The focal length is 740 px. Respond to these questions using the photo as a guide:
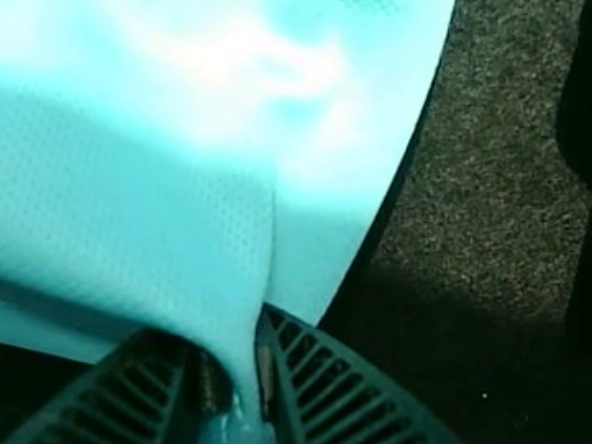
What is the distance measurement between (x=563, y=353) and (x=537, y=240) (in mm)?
28

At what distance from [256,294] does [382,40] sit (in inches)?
2.08

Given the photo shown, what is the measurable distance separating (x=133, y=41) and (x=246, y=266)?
4.5 cm

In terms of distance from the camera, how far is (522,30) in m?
0.15

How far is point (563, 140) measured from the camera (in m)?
0.16

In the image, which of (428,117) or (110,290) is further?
(428,117)

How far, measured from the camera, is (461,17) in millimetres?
153

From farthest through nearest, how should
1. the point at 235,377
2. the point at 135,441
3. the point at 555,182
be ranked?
the point at 555,182 > the point at 235,377 > the point at 135,441

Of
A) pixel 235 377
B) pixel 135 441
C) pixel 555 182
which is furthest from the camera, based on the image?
pixel 555 182

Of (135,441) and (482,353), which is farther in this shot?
(482,353)

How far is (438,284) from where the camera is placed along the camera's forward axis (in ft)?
0.55

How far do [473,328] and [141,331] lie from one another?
8.3 centimetres

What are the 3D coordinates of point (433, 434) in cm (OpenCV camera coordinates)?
(1.8, 2.7, 9.7)

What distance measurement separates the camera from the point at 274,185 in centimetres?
13.5

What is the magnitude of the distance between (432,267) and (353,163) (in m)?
0.04

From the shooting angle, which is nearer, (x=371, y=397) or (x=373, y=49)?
(x=371, y=397)

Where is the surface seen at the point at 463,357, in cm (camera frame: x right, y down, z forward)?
(3.8, 3.1, 17.4)

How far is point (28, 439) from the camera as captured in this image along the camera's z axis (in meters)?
0.09

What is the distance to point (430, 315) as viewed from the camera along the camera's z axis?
17.0 cm

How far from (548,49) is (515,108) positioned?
0.045 feet

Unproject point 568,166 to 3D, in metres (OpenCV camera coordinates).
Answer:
(0.059, -0.012, 0.164)

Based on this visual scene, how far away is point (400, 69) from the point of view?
0.459 feet

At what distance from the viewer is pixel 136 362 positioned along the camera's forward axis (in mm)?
112
